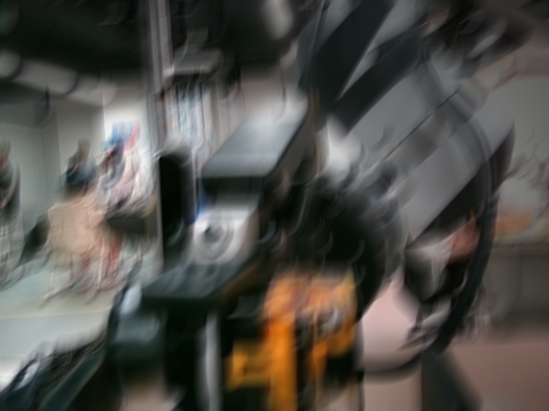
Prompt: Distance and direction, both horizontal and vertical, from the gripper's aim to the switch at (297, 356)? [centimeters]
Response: 0.9 right, then 1.7 up

